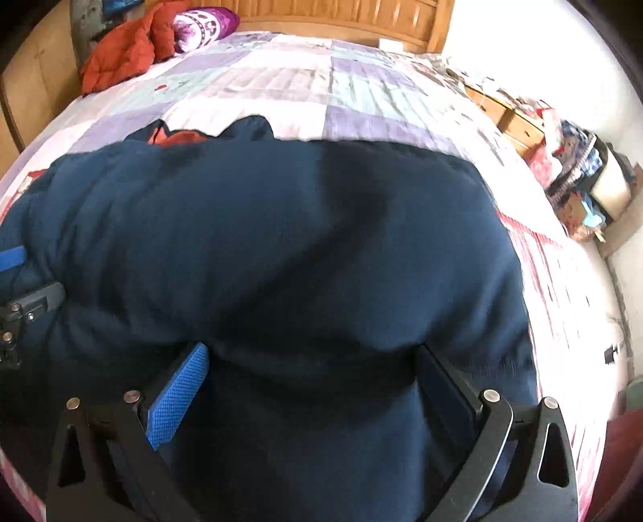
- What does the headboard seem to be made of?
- The headboard seems to be made of wood.
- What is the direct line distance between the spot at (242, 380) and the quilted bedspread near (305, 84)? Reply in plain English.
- The actual distance between the spot at (242, 380) and the quilted bedspread near (305, 84) is close to 605 mm.
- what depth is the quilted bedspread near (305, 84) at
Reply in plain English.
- The range from the camera to the quilted bedspread near (305, 84) is 463 mm.
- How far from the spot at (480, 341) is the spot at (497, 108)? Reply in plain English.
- From the spot at (497, 108) to the spot at (480, 341) it is 1718 mm.
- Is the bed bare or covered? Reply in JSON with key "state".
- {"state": "covered"}
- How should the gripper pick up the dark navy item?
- Pinch a fold of fabric, then lift slowly.
